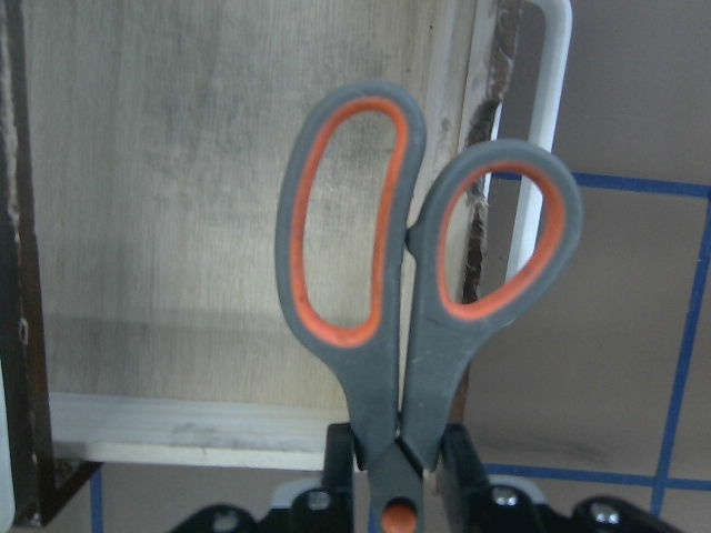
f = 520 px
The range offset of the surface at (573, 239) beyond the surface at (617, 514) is 4.1 cm.
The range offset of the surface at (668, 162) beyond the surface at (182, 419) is 12.1 cm.
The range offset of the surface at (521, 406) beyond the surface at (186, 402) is 13.6 cm.
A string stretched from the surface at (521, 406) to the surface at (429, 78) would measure 27.9 cm.
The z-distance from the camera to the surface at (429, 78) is 27.2 cm.
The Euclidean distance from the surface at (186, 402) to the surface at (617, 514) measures 23.8 cm.
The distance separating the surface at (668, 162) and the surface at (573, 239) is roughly 30.9 cm.
